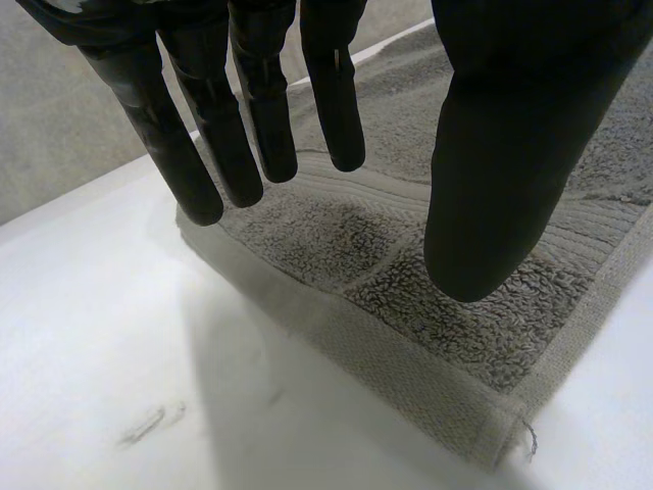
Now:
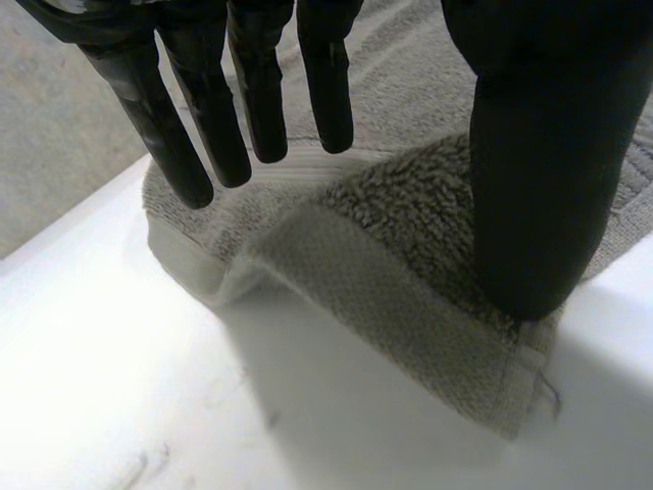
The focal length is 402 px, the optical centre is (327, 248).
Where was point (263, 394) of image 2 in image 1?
[271, 374]
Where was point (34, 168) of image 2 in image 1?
[68, 135]
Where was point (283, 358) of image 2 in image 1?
[291, 348]
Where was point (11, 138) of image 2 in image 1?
[54, 103]
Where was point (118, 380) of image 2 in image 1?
[140, 344]
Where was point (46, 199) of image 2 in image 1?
[73, 165]
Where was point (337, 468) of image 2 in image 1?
[325, 439]
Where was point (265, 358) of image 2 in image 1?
[276, 346]
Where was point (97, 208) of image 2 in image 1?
[122, 184]
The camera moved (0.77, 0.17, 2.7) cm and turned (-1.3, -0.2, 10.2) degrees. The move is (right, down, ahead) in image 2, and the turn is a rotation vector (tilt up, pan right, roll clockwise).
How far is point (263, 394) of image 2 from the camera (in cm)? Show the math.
Same point in image 1: (271, 374)
Lens distortion: small
Corrected for the turn = (271, 374) rotated by (1.3, 0.2, -10.2) degrees = (295, 372)
Shift in x = 295 − 263 = 32 px
Pixels from centre = 295 − 327 = -32 px
Depth = (focal length × move right − pixels from centre × move ahead) / shift = (402 × 0.77 − (-32) × 2.7) / 32 = (309.54 − (-86.4)) / 32 = 395.94 / 32 = 12.4 cm
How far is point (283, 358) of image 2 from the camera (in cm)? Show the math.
Same point in image 1: (291, 348)
Lens distortion: small
Corrected for the turn = (291, 348) rotated by (1.3, 0.2, -10.2) degrees = (310, 343)
Shift in x = 310 − 283 = 27 px
Pixels from centre = 310 − 327 = -17 px
Depth = (focal length × move right − pixels from centre × move ahead) / shift = (402 × 0.77 − (-17) × 2.7) / 27 = (309.54 − (-45.9)) / 27 = 355.44 / 27 = 13.2 cm
